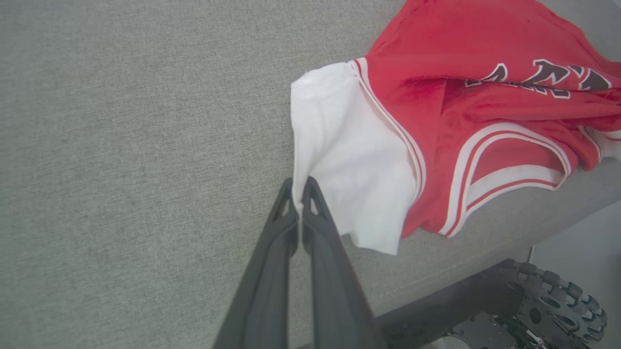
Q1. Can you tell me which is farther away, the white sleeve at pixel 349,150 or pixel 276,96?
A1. Pixel 276,96

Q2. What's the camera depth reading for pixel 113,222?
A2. 157 millimetres

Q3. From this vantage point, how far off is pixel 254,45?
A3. 207 millimetres

